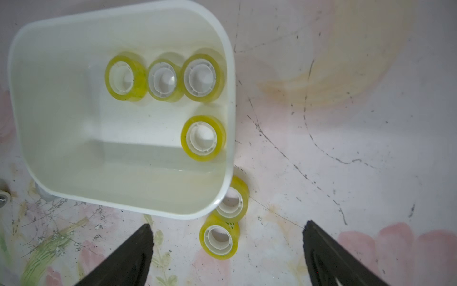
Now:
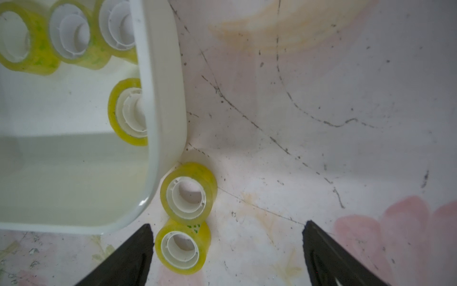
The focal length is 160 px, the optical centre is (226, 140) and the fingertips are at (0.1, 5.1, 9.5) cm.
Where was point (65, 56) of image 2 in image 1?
[156, 94]
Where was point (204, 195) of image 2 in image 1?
[241, 201]
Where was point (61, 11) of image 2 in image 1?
[158, 65]
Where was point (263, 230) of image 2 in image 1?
[281, 233]
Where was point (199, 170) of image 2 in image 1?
[239, 182]
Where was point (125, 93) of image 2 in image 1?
[194, 124]
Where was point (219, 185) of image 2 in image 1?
[251, 195]
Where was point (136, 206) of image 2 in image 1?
[211, 204]
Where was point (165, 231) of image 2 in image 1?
[208, 225]
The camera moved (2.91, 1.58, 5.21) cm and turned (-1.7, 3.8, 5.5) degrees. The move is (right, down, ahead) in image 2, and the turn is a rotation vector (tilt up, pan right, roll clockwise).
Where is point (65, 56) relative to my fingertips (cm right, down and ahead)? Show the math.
In image 1: (156, 94)
Lens distortion: small
With the camera's turn undone = (156, 94) rotated by (1.7, -3.8, -5.5) degrees = (138, 95)
Shift in x = 138 - 65 = 73 px
Pixels from centre = 138 - 226 = -88 px
Depth = (focal length * move right - pixels from centre * move ahead) / shift = (160 * 2.91 - (-88) * 5.21) / 73 = (465.6 - (-458.48)) / 73 = 924.08 / 73 = 12.7 cm
Right of the camera: about -12.8 cm
Down from the camera: about -6.2 cm
Offset = (right, down, depth) - fingertips = (-12.8, -6.2, 12.7) - (0.1, 5.1, 9.5) = (-12.9, -11.3, 3.2) cm
Between the fingers? no
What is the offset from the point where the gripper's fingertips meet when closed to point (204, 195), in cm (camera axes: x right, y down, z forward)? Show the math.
In image 1: (241, 201)
Lens distortion: small
With the camera's turn undone = (241, 201) rotated by (1.7, -3.8, -5.5) degrees = (236, 194)
Shift in x = 236 - 204 = 32 px
Pixels from centre = 236 - 226 = 10 px
Depth = (focal length * move right - pixels from centre * move ahead) / shift = (160 * 2.91 - 10 * 5.21) / 32 = (465.6 - 52.1) / 32 = 413.5 / 32 = 12.9 cm
Right of the camera: about -1.8 cm
Down from the camera: about 4.1 cm
Offset = (right, down, depth) - fingertips = (-1.8, 4.1, 12.9) - (0.1, 5.1, 9.5) = (-1.9, -1.0, 3.4) cm
Between the fingers? no
